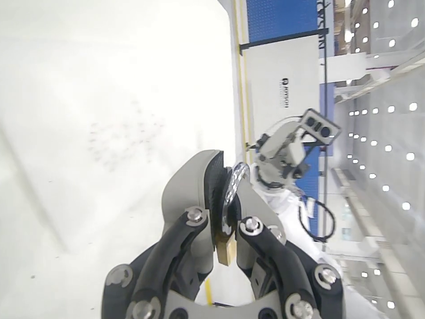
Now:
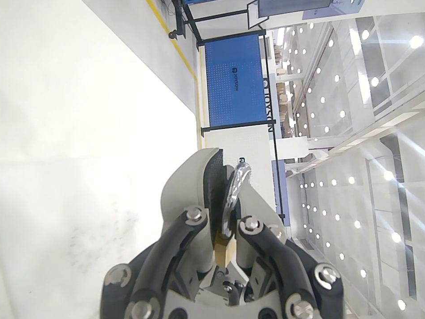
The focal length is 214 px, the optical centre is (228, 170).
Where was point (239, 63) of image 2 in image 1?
out of view
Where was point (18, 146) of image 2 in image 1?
[5, 18]
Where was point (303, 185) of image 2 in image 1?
[353, 112]
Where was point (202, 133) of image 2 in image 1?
[241, 51]
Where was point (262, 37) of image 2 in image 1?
out of view
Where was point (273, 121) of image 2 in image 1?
[326, 30]
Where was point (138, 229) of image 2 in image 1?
[166, 136]
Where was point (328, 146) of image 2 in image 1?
[391, 64]
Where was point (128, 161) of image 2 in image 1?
[146, 55]
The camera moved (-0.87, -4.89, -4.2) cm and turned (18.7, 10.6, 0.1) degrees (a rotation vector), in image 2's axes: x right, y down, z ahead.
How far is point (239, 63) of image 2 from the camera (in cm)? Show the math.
Same point in image 1: out of view, so can't triangulate
Depth ≈ 337.2 cm
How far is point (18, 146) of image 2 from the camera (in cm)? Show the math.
Same point in image 1: (5, 18)
Lens distortion: too large to triangulate
Depth ≈ 18.7 cm
